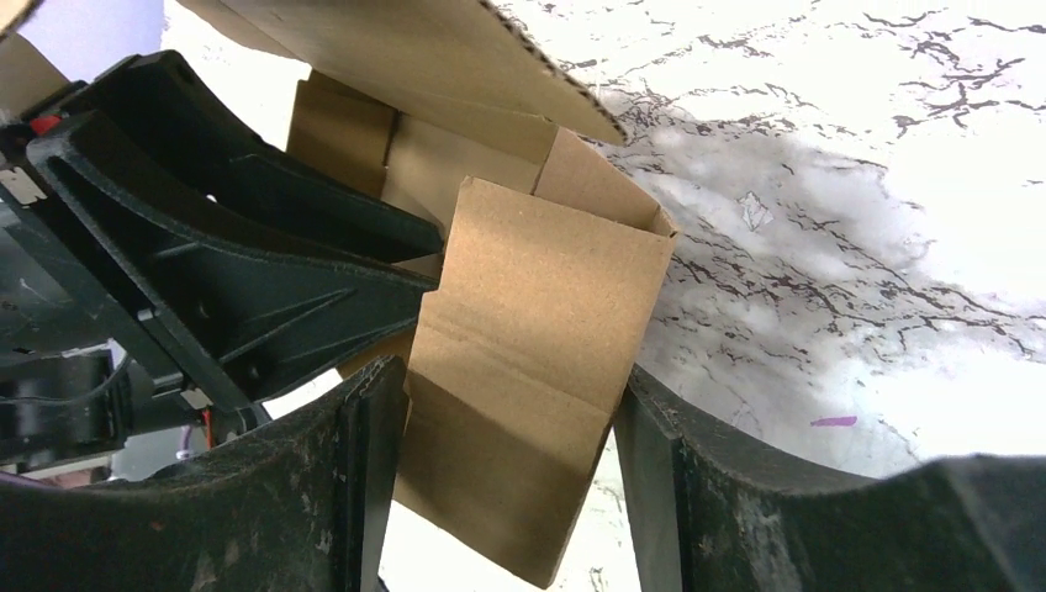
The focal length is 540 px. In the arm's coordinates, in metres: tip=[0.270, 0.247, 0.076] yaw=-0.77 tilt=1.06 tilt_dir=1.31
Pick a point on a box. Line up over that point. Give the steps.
Box: at (510, 455)
Going straight down, the gripper lands at: (507, 367)
Gap right in the picture ≈ 0.017 m
Gap up in the picture ≈ -0.017 m
Picture right, in the arm's axes = (cos(yaw), sin(yaw)) = (cos(-0.77), sin(-0.77)) = (0.718, -0.696)
Picture up, in the arm's axes = (-sin(yaw), cos(yaw)) = (0.696, 0.718)
Move = gap right · picture right + gap up · picture up = 0.017 · (0.718, -0.696) + (-0.017) · (0.696, 0.718) = (0.000, -0.024) m
Target = tip + move = (0.270, 0.247) + (0.000, -0.024) = (0.270, 0.223) m
Distance to move = √(0.000² + (-0.024)²) = 0.024 m
Lined up before the move (within 0.02 m)? 0.024 ≥ 0.02, so no
